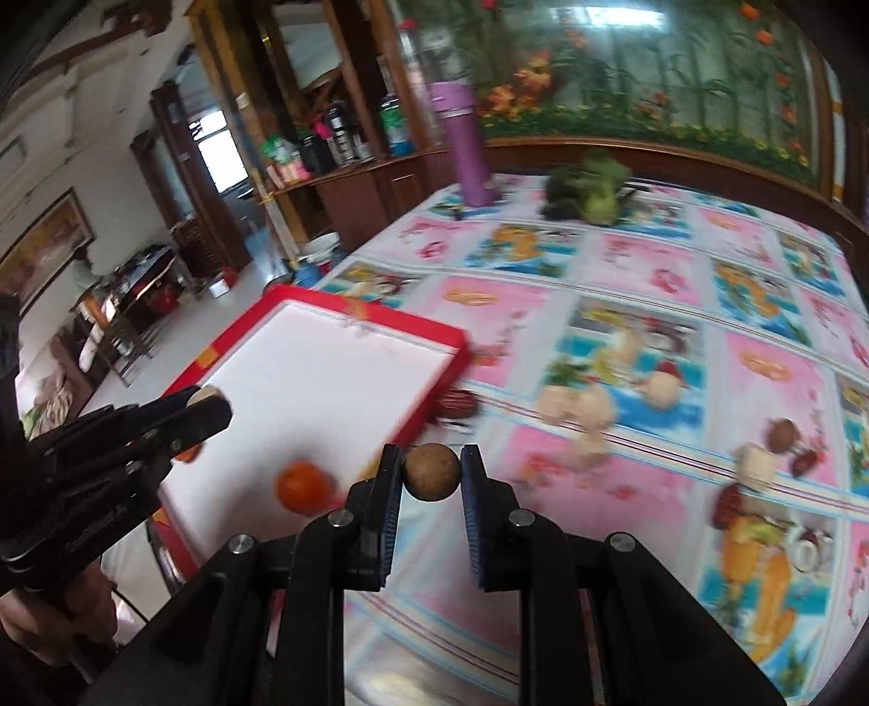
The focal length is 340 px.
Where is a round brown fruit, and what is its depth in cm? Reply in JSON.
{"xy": [432, 470], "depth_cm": 11.0}
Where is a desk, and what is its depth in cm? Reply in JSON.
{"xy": [641, 261], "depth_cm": 29.7}
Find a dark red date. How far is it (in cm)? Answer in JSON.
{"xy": [455, 405], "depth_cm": 21.6}
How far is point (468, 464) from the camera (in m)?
0.11
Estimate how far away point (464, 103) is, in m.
0.38
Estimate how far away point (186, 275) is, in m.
2.79
